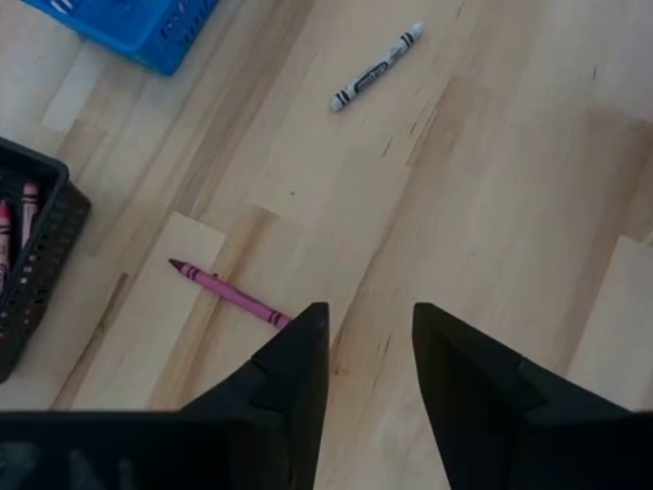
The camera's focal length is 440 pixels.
In the wrist camera image, the vertical offset of the white crayon at x=359, y=83 from the gripper's pointing line is 5.9 centimetres up.
To line up with the pale pink crayon at x=263, y=312, the gripper must shift left.
The pale pink crayon at x=263, y=312 lies at roughly 27.9 centimetres from the camera.
